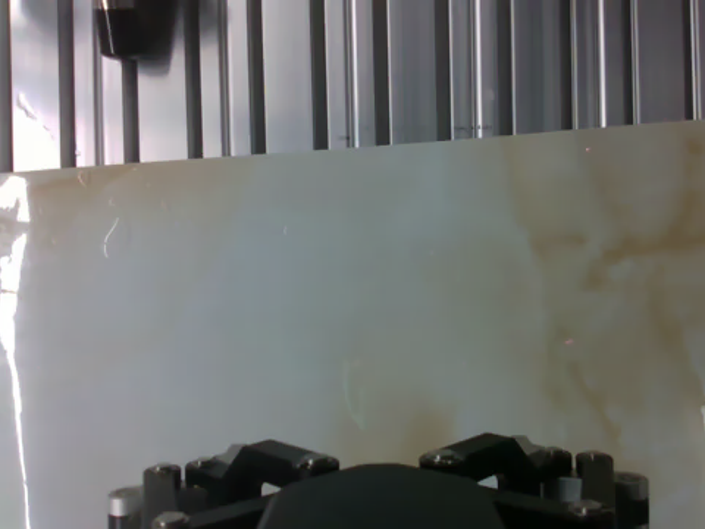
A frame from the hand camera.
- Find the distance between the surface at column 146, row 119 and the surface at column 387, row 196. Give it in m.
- The distance of the surface at column 146, row 119 from the surface at column 387, row 196 is about 0.161 metres.
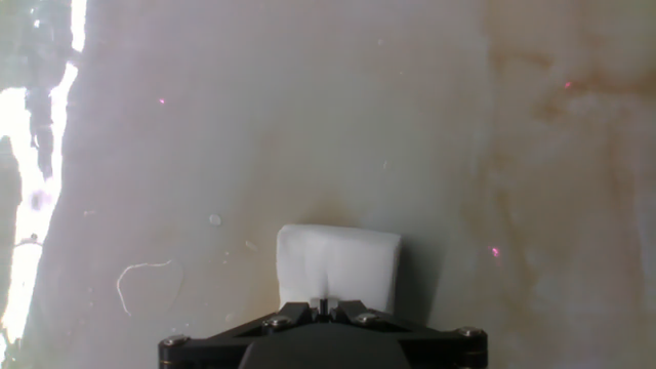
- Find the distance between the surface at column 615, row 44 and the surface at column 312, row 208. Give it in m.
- The distance of the surface at column 615, row 44 from the surface at column 312, row 208 is about 0.199 metres.
